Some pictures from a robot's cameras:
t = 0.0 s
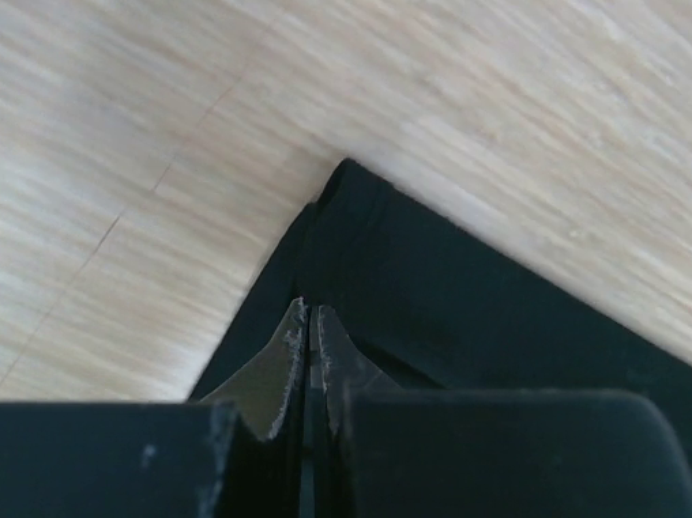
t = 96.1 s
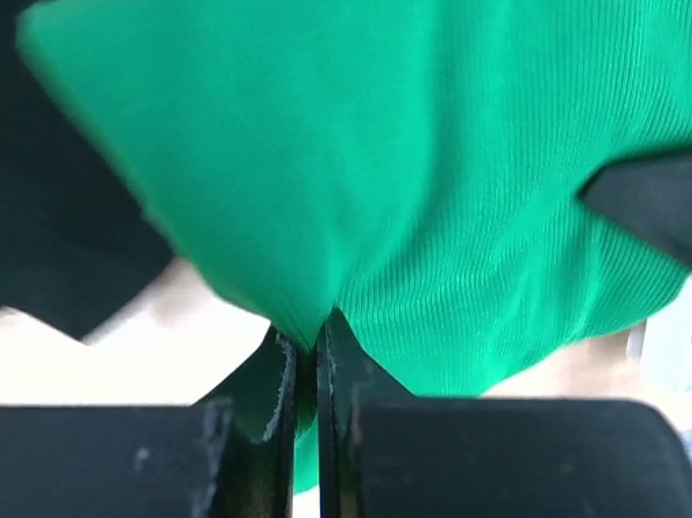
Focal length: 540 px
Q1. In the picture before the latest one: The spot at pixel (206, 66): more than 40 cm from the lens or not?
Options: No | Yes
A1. No

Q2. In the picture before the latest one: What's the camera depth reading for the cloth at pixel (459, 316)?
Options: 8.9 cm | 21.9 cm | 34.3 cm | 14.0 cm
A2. 21.9 cm

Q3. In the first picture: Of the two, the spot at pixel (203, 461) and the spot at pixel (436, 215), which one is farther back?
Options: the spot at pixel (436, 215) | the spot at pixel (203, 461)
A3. the spot at pixel (436, 215)

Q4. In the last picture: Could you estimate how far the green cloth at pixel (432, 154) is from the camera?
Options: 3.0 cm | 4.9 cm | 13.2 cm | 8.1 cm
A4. 13.2 cm

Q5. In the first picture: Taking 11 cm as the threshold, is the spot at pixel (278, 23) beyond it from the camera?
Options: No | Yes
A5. Yes

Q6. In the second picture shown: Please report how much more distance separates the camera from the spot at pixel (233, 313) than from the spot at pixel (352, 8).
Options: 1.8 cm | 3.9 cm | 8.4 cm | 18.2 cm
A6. 18.2 cm

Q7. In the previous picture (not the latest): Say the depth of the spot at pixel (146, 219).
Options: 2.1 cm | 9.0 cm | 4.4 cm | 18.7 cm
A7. 18.7 cm

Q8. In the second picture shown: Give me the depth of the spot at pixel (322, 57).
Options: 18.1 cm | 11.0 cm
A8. 11.0 cm

